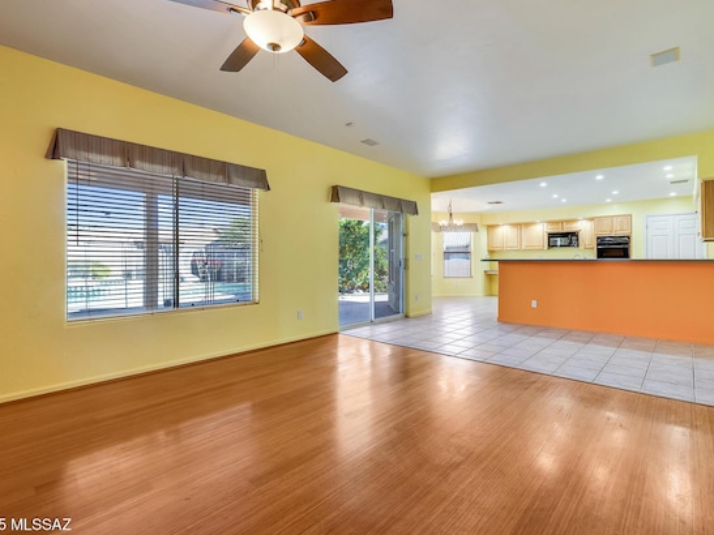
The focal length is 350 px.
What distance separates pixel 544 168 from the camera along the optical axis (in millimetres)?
5537

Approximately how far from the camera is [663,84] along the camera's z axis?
3.14m

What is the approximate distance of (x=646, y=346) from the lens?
169 inches

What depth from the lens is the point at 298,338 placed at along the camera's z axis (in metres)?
4.86

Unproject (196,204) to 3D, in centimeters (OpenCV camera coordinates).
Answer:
(-174, -69, 397)

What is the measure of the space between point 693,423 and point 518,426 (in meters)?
1.19

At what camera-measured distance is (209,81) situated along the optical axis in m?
3.34

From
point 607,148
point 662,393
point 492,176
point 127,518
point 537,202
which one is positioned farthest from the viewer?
point 537,202

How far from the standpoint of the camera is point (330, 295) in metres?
5.28

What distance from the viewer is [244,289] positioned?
442cm

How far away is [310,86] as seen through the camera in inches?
132

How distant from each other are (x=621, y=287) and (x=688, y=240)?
4407 mm

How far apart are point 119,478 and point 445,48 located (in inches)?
136

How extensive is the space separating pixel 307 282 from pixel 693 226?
28.5ft

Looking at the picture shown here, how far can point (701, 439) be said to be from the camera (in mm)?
2044

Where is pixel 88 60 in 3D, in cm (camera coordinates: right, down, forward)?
(-222, -171, 307)

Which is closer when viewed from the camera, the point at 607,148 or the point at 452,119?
the point at 452,119

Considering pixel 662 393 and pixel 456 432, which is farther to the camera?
pixel 662 393

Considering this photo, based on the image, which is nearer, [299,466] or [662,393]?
[299,466]

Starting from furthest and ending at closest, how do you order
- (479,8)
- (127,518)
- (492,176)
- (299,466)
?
(492,176)
(479,8)
(299,466)
(127,518)

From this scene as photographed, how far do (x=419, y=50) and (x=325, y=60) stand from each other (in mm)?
844

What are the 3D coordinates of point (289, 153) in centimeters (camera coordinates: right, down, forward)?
(-88, -151, 474)

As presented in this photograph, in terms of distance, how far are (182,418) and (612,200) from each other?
9493 mm
